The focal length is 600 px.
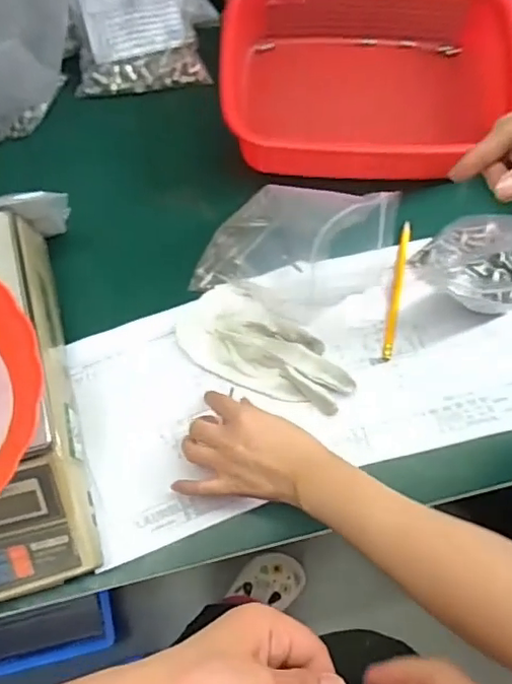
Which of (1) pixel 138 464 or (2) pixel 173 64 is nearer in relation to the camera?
(1) pixel 138 464

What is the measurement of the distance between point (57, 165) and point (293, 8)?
30.4 centimetres

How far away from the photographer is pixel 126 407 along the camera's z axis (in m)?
0.568

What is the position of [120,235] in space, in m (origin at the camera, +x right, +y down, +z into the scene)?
(-0.157, -0.118, 0.700)

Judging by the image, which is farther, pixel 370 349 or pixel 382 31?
pixel 382 31

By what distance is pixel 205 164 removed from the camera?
0.698m

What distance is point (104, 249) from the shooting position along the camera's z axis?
698 millimetres

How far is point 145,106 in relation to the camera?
67.4cm

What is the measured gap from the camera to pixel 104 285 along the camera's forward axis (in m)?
0.702

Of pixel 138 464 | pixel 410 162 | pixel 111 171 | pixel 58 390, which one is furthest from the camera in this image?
pixel 111 171

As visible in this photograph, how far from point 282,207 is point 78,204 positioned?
24.3 centimetres

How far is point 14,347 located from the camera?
16.84 inches

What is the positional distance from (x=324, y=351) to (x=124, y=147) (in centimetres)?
31.9

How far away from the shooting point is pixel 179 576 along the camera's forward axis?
1.072 meters

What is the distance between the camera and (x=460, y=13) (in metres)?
0.660

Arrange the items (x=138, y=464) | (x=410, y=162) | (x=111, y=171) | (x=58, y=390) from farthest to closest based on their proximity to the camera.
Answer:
(x=111, y=171)
(x=410, y=162)
(x=138, y=464)
(x=58, y=390)

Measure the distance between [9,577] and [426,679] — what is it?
1.097ft

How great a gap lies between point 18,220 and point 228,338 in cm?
21.0

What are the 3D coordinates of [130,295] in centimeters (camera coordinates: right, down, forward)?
(-14.8, -5.1, 70.8)

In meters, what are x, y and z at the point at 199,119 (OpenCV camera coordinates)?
(-0.064, -0.238, 0.686)

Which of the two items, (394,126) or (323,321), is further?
(394,126)

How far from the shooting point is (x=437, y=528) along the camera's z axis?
0.376 m

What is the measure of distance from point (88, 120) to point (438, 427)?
0.483 metres
